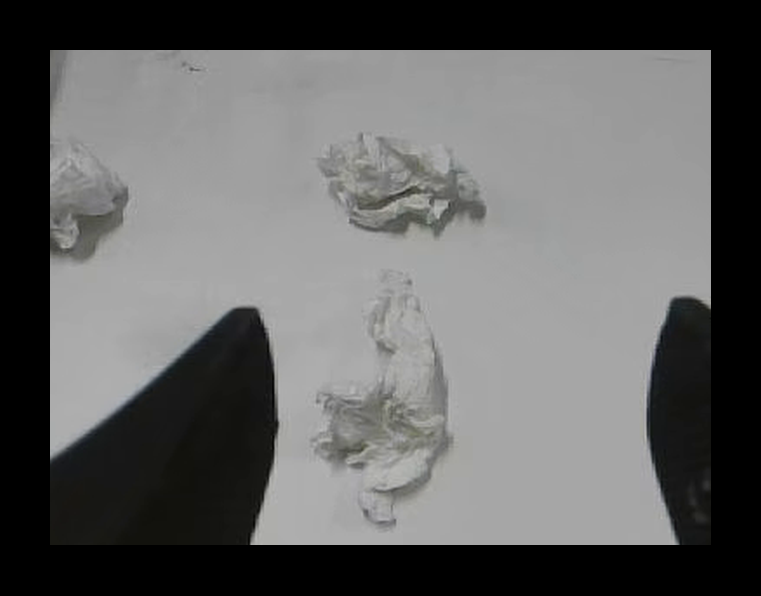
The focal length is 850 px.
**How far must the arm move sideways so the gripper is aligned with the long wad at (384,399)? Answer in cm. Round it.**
3 to the left

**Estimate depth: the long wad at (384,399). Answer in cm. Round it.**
30

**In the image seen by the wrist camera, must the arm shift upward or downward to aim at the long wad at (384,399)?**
down

